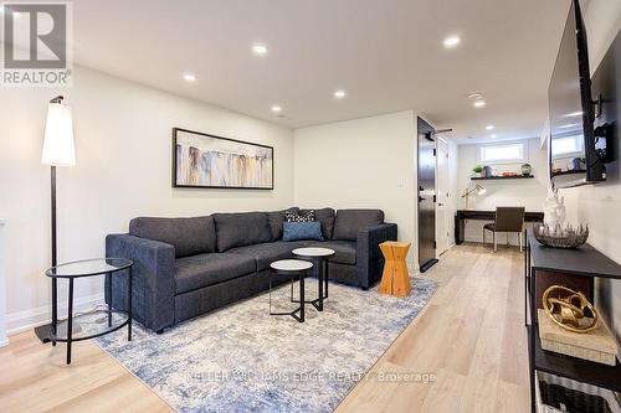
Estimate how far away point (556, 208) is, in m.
1.898
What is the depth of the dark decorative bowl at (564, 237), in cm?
168.0
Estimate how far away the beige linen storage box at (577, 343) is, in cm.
122.4
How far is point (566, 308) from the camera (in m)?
1.349
